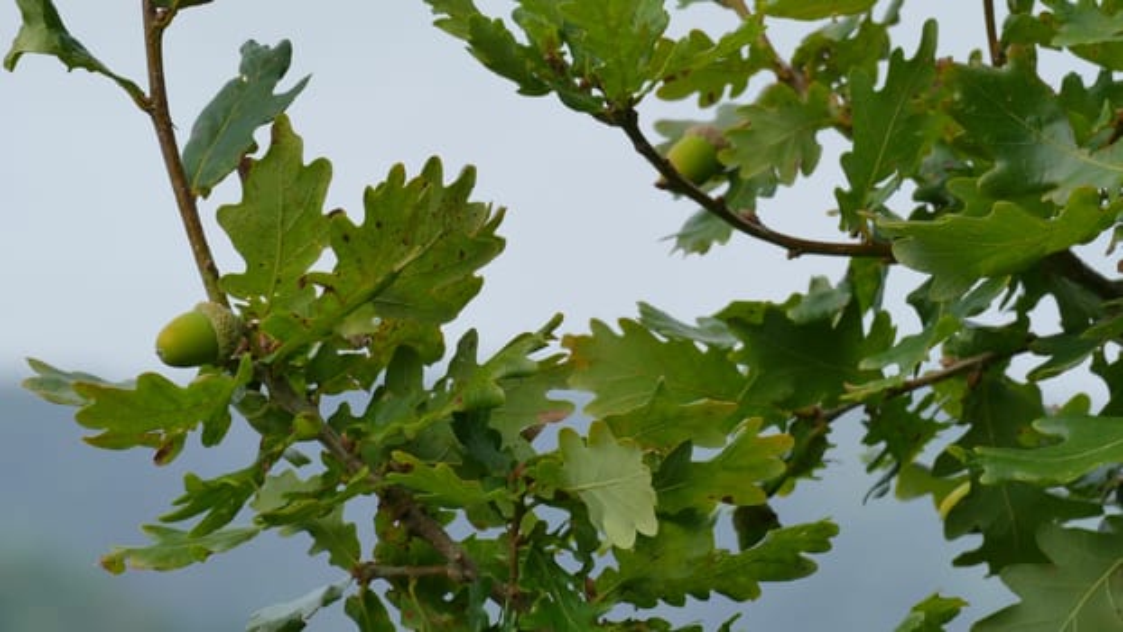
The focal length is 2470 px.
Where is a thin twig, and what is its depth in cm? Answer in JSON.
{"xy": [732, 215], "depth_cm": 79.4}
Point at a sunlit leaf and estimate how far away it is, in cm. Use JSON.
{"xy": [889, 129], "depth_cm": 82.9}
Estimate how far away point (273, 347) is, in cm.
68.4
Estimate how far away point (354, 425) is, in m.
0.684
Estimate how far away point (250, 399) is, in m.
0.683
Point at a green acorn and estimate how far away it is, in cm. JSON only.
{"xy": [199, 336], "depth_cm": 66.5}
